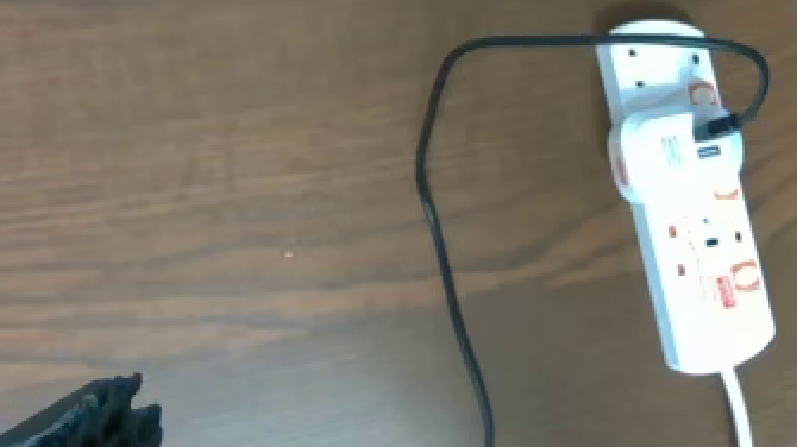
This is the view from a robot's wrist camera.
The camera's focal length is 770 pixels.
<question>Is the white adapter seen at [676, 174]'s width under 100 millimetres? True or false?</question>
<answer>True</answer>
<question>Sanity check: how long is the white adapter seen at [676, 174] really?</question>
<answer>192 millimetres</answer>
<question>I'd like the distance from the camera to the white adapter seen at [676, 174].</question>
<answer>417 millimetres</answer>
